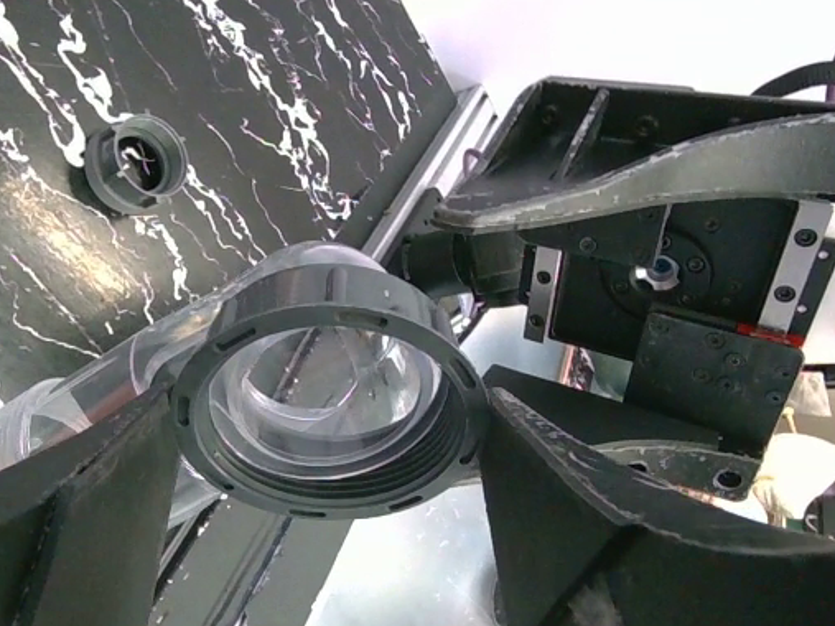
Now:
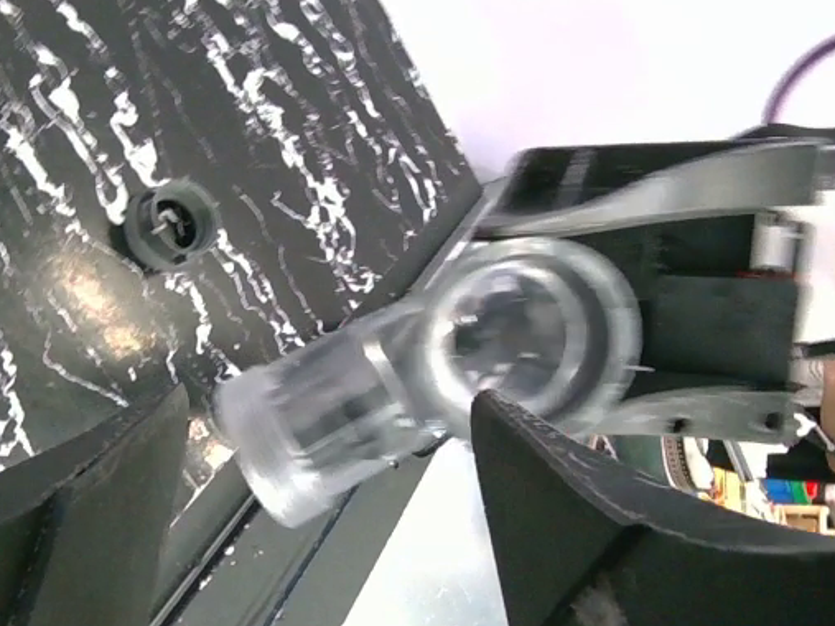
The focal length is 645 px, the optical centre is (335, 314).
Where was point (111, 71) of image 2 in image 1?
out of view
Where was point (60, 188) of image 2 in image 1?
[8, 132]
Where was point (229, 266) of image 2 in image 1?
[201, 203]
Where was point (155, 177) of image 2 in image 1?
[113, 111]
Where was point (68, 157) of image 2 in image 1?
[13, 95]
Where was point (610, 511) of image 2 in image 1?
on the gripper
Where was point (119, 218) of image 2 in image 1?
[78, 160]
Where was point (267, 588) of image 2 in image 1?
[264, 527]
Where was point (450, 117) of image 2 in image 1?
[422, 22]
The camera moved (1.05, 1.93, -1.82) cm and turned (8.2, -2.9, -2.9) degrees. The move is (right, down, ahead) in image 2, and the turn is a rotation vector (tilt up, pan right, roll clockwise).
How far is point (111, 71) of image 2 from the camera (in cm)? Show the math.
Same point in image 1: out of view, so can't triangulate
Depth ≈ 43.9 cm
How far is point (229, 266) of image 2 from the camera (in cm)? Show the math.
Same point in image 1: (201, 203)
Lens distortion: small
Without the rotation = (201, 203) rotated by (-8.2, 2.9, 2.9) degrees = (240, 291)
Disparity in y = 291 - 266 = 25 px
Pixels from centre = 291 - 314 = -23 px
Depth = (focal length · move down - pixels from centre · move ahead) / disparity = (645 · 1.93 - (-23) · (-1.82)) / 25 = (1244.85 - 41.86) / 25 = 1202.99 / 25 = 48.1 cm
